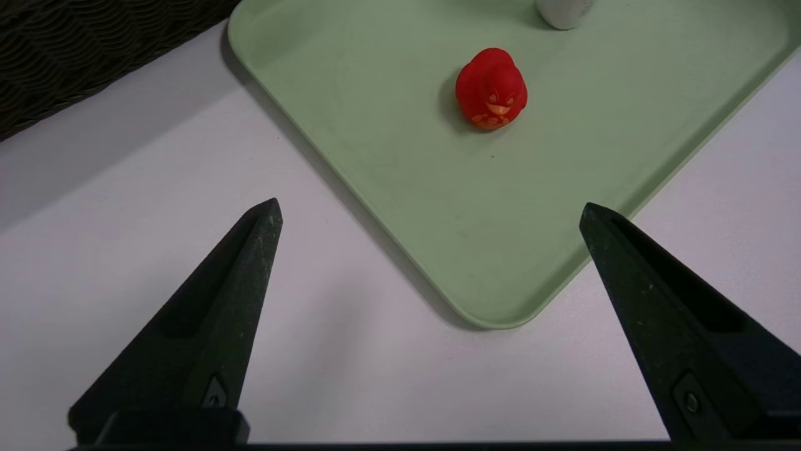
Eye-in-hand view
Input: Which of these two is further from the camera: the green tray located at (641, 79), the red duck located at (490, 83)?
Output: the green tray
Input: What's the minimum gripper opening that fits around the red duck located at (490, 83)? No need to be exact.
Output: 4 centimeters
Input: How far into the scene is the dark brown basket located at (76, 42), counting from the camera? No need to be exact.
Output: 20 centimeters
